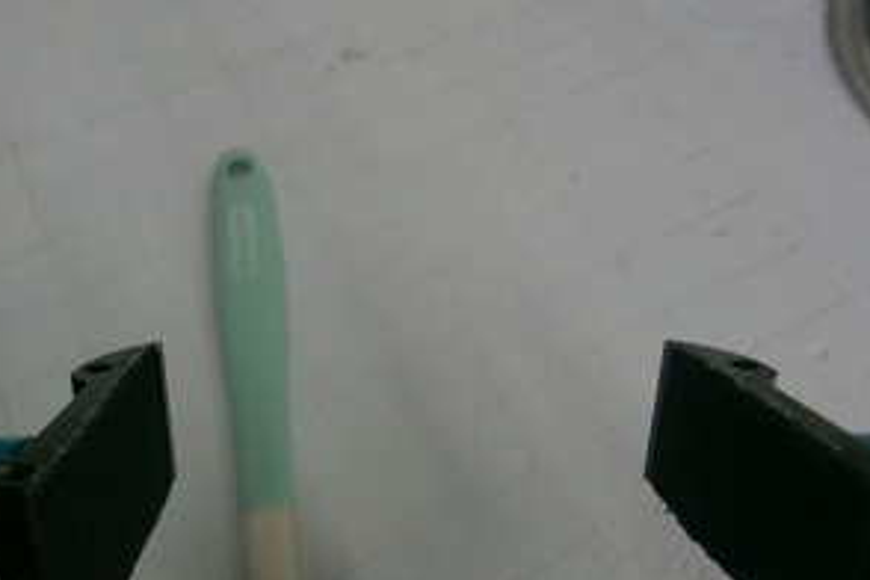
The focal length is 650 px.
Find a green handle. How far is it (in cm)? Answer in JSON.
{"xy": [250, 276], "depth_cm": 17.7}
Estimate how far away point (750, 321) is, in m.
0.172
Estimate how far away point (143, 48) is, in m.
0.214
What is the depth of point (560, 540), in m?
0.148
